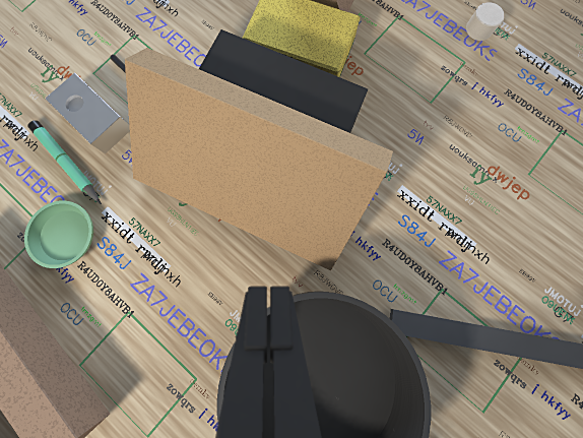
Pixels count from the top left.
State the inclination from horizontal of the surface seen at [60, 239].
0 degrees.
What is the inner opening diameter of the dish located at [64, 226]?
5.0 cm.
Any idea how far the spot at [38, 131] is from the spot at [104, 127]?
6.8 cm.
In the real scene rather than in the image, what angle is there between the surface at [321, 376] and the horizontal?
0 degrees.
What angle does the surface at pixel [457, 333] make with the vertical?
90 degrees.
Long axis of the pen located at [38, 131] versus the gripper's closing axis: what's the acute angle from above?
47 degrees.
